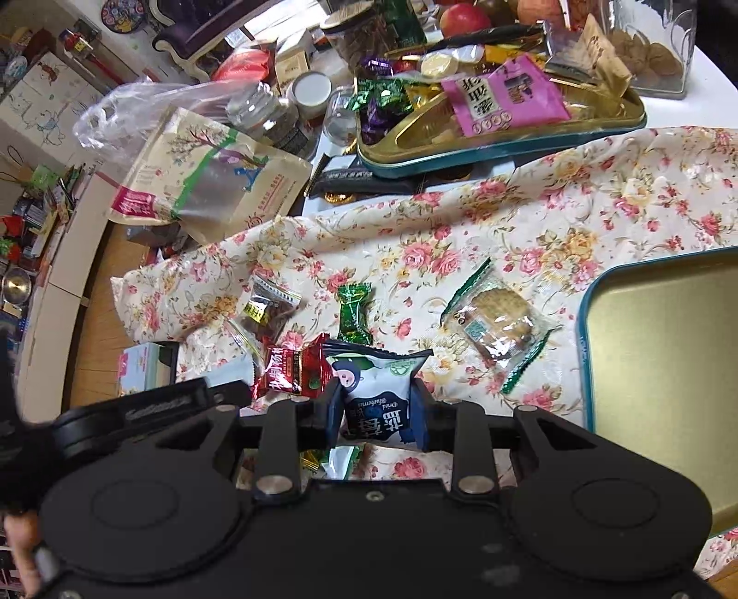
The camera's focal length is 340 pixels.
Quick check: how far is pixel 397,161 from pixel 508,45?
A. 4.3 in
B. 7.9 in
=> B. 7.9 in
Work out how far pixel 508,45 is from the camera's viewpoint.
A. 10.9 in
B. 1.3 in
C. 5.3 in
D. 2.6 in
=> A. 10.9 in
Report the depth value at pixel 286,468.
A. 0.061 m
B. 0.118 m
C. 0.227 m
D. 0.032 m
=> A. 0.061 m
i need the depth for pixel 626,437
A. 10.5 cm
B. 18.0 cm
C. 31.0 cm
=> B. 18.0 cm
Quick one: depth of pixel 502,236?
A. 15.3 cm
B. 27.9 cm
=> B. 27.9 cm
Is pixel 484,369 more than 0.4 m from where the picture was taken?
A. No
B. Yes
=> A. No
